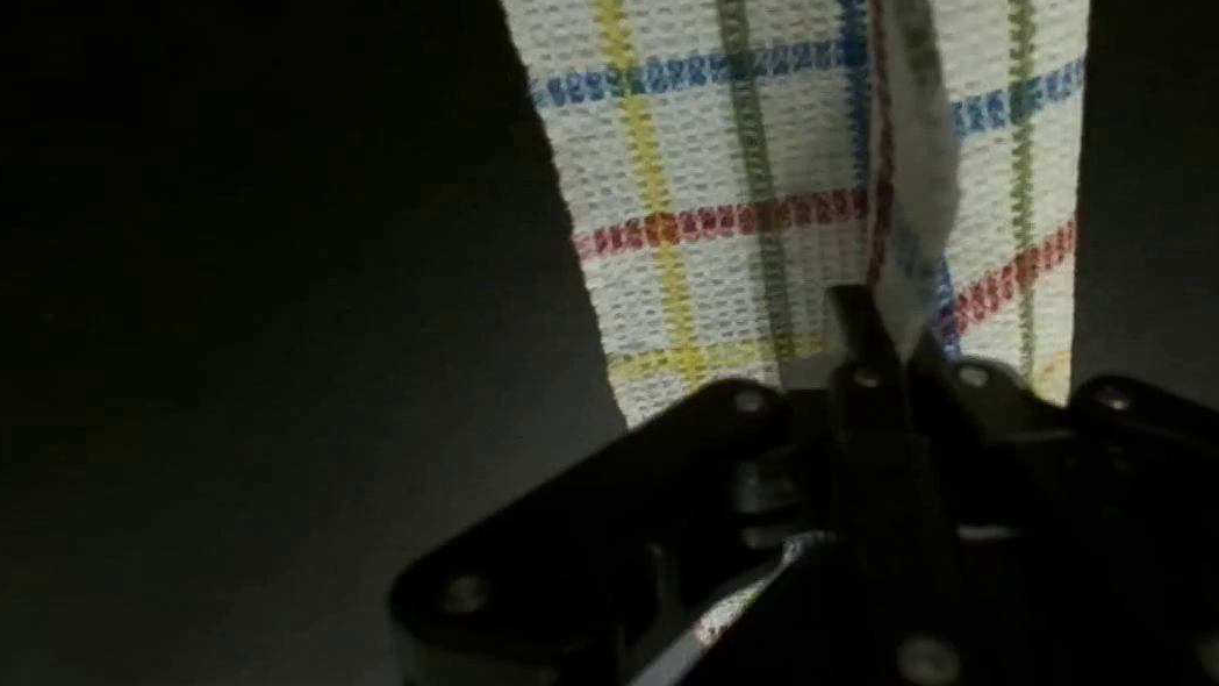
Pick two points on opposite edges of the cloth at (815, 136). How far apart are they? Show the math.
Actual span ≈ 13.9 cm
Edge pixels: (549, 136), (1078, 136)
Span in the image = 1078 − 549 = 529 px
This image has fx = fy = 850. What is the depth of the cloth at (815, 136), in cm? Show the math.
Depth = focal length × actual span ÷ span in the image = 850 × 13.9 ÷ 529 = 22.3 cm
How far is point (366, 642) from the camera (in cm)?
7.8
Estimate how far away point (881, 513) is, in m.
0.090
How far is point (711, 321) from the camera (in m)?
0.252
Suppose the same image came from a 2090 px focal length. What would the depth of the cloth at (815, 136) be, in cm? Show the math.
Depth = focal length × actual span ÷ span in the image = 2090 × 13.9 ÷ 529 = 54.9 cm
